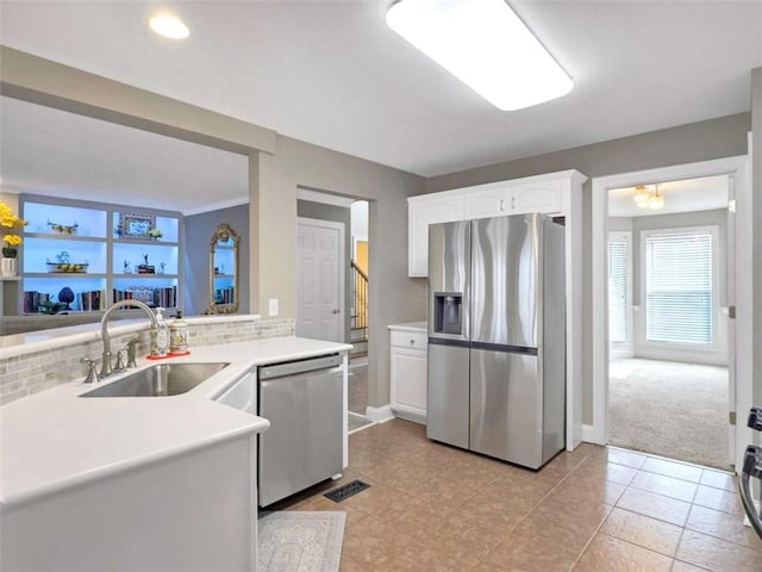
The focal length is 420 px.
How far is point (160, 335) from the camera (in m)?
2.26
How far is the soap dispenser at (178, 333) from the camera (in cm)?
242.4
